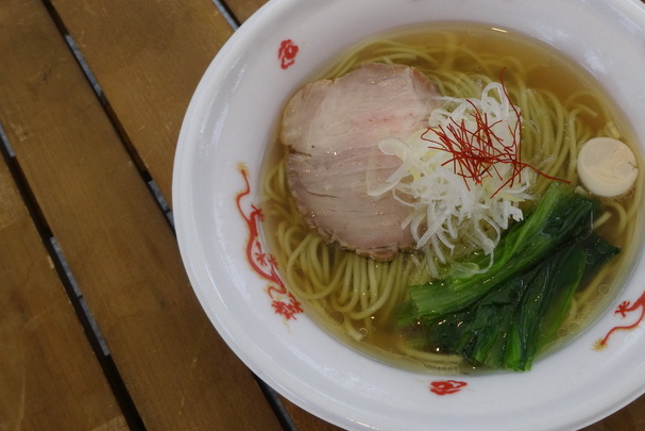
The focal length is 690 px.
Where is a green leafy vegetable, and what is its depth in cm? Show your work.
Location: (514, 286)
Opposite edges: (438, 348), (595, 205)
Size in the image = √((595 − 438)² + (348 − 205)²) = 212 px
Actual size ≈ 8.6 cm
Distance = focal length × actual size / size in the image = 690 × 8.6 / 212 = 28.0 cm
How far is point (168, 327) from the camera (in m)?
0.28
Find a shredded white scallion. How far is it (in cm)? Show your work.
Location: (451, 188)
Opposite edges: (431, 271), (489, 84)
Size in the image = √((489 − 431)² + (271 − 84)²) = 196 px
Actual size ≈ 8.2 cm
Distance = focal length × actual size / size in the image = 690 × 8.2 / 196 = 28.9 cm
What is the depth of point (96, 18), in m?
0.34
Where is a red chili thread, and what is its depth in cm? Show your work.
Location: (482, 147)
Opposite edges: (424, 131), (569, 181)
Size in the image = √((569 − 424)² + (181 − 131)²) = 153 px
Actual size ≈ 6.4 cm
Distance = focal length × actual size / size in the image = 690 × 6.4 / 153 = 28.9 cm
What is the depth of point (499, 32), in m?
0.31
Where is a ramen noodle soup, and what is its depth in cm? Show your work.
Location: (519, 193)
Opposite edges: (346, 343), (586, 71)
Size in the image = √((586 − 346)² + (343 − 71)²) = 363 px
Actual size ≈ 15.4 cm
Distance = focal length × actual size / size in the image = 690 × 15.4 / 363 = 29.3 cm
